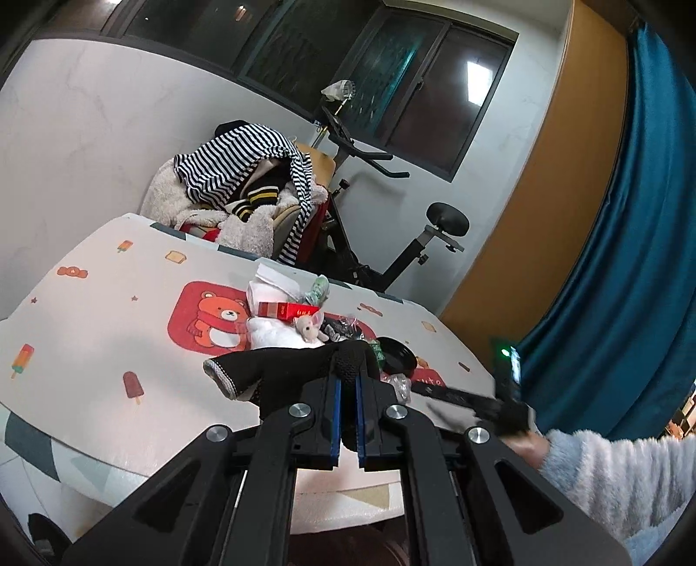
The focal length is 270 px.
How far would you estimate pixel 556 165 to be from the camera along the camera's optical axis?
586mm

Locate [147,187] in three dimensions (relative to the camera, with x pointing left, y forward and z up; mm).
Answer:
(782, 782, 403)

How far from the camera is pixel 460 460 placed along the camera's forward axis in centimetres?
6.1

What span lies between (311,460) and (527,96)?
5.879 ft

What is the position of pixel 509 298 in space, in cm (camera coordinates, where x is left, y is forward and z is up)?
(-52.5, 75.1, -2.6)

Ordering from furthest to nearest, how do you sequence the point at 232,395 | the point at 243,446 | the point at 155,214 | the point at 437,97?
the point at 437,97 > the point at 155,214 > the point at 232,395 > the point at 243,446

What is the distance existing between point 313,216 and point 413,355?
715mm

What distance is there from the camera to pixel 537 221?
2.164 ft

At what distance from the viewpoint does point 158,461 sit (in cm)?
16.0

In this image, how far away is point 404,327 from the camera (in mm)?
645

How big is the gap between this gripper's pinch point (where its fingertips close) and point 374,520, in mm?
228

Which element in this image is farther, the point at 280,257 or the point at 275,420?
the point at 280,257

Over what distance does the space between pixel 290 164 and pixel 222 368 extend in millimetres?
862

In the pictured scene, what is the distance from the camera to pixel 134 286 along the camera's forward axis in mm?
322

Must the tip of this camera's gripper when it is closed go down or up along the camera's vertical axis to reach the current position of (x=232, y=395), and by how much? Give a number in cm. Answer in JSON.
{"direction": "down", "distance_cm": 1.9}

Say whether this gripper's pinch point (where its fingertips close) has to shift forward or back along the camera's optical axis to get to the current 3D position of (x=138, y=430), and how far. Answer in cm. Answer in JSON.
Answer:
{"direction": "forward", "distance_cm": 4.0}

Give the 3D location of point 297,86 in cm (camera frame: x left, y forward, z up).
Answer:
(30.8, 132.4, 129.3)

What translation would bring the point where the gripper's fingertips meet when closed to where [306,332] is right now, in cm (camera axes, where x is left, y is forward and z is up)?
(4.9, 20.0, -1.8)

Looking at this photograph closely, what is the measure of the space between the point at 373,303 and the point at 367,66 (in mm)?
1829

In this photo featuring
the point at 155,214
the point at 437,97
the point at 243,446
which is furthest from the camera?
the point at 437,97

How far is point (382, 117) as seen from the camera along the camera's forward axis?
5.030ft

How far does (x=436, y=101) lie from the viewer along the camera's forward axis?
4.162 feet

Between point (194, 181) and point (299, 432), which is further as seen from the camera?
point (194, 181)

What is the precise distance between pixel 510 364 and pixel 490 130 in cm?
139.1

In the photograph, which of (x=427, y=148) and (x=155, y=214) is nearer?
(x=155, y=214)

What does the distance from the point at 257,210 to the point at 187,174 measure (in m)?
0.325

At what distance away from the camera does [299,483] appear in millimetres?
213
